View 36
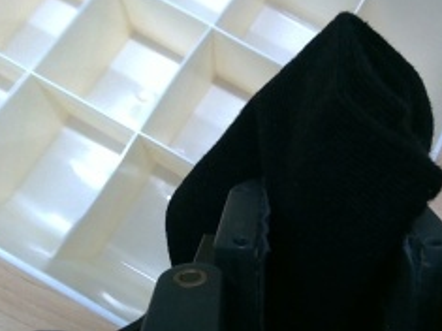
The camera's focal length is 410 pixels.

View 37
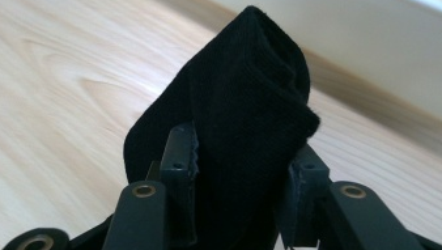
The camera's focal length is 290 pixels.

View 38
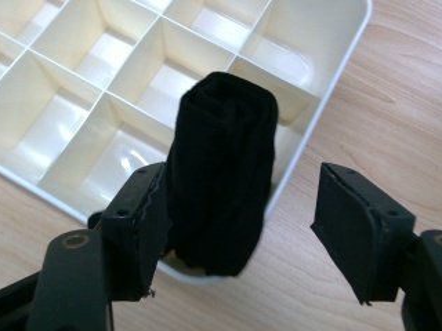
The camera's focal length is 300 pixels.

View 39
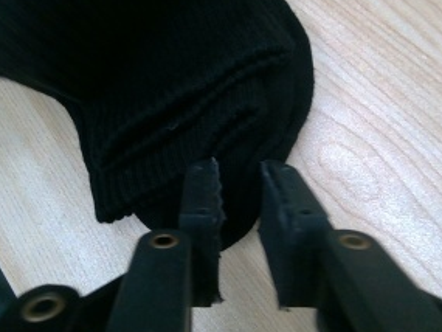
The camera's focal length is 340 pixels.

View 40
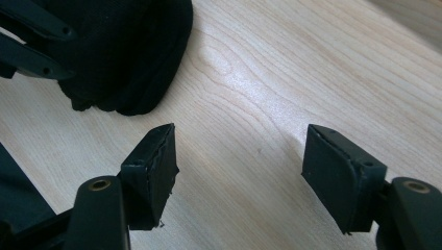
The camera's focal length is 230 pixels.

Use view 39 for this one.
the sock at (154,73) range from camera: 10 centimetres
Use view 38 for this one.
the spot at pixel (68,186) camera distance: 20 centimetres
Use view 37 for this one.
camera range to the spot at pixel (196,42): 21 centimetres
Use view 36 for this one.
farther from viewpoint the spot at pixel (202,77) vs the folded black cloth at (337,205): the spot at pixel (202,77)
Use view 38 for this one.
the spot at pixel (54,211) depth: 21 centimetres
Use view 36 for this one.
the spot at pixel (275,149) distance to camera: 9 centimetres
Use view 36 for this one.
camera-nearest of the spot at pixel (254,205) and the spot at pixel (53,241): the spot at pixel (254,205)
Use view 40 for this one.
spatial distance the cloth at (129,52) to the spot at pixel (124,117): 4 centimetres
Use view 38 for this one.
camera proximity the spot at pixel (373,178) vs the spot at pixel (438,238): the spot at pixel (438,238)
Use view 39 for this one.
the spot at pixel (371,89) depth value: 12 centimetres
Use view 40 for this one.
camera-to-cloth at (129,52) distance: 12 centimetres
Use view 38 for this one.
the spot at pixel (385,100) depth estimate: 25 centimetres
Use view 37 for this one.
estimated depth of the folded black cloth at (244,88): 8 centimetres
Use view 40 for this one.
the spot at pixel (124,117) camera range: 14 centimetres
